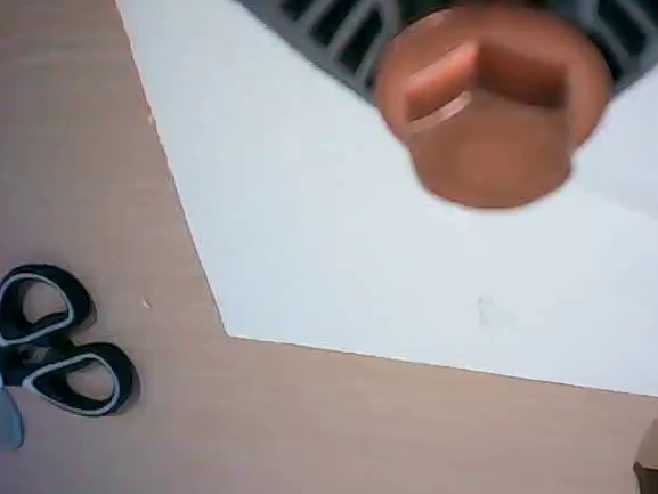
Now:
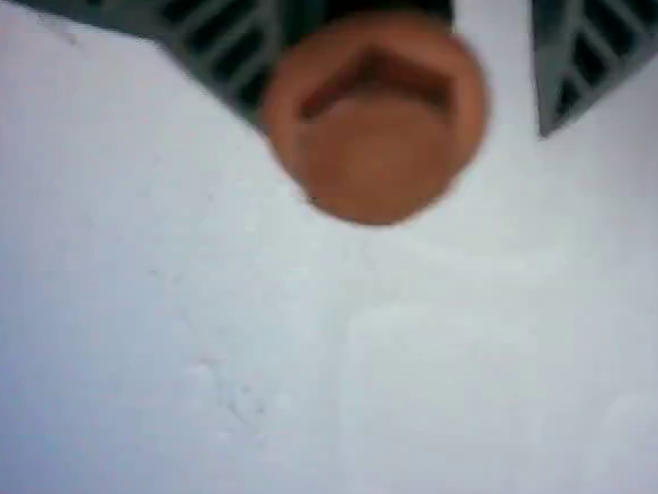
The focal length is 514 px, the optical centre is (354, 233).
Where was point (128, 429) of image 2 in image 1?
out of view
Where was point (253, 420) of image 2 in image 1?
out of view
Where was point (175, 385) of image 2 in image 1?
out of view
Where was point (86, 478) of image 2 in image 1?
out of view
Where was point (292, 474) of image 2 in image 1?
out of view
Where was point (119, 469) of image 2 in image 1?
out of view
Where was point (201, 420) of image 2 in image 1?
out of view
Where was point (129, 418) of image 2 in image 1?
out of view
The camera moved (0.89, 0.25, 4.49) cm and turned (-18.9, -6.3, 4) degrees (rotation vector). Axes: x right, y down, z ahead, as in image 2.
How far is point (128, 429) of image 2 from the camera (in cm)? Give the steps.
In image 1: out of view, so can't triangulate
Depth by eye: about 23.1 cm
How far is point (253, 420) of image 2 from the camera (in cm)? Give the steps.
In image 1: out of view, so can't triangulate
Depth by eye: about 24.9 cm
